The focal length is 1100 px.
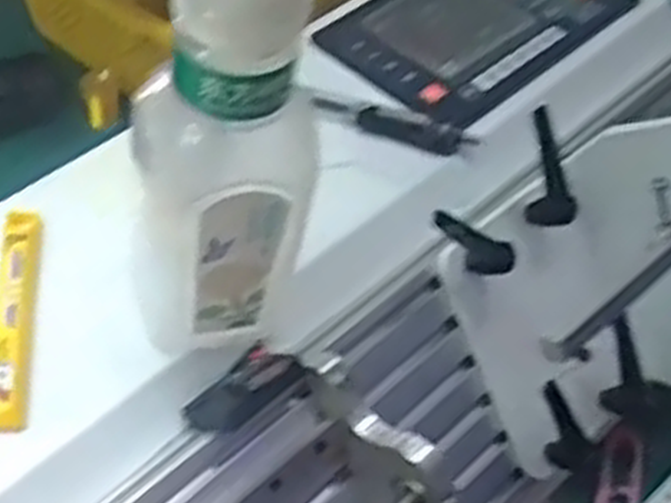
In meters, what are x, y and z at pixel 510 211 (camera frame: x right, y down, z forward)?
(0.080, -0.018, 0.516)

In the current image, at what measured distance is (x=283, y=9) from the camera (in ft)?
1.086

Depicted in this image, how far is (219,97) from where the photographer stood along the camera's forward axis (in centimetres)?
34.0

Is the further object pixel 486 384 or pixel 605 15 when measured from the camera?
pixel 605 15

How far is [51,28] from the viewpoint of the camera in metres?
0.748

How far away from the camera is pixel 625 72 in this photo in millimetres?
707

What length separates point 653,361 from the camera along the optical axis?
21.83 inches

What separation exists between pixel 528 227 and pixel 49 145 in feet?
1.011

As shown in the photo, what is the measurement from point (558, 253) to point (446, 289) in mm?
70

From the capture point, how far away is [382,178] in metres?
0.517

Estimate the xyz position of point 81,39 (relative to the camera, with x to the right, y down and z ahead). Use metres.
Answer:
(-0.167, -0.139, 0.720)

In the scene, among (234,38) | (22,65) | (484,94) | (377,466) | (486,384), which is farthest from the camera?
(22,65)

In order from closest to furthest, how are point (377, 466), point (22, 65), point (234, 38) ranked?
point (234, 38), point (377, 466), point (22, 65)

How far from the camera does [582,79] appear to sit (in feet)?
2.443

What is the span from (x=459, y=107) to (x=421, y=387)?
0.136 m

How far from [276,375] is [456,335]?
0.116 m

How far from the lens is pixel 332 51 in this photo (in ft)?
1.804

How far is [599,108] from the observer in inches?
29.77

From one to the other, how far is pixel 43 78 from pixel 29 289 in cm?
28.9

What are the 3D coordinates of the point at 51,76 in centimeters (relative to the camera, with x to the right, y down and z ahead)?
(-17.6, -10.8, 67.5)

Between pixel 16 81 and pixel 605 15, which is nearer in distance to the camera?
pixel 605 15

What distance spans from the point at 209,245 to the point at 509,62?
0.796ft

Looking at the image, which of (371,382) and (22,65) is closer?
(371,382)
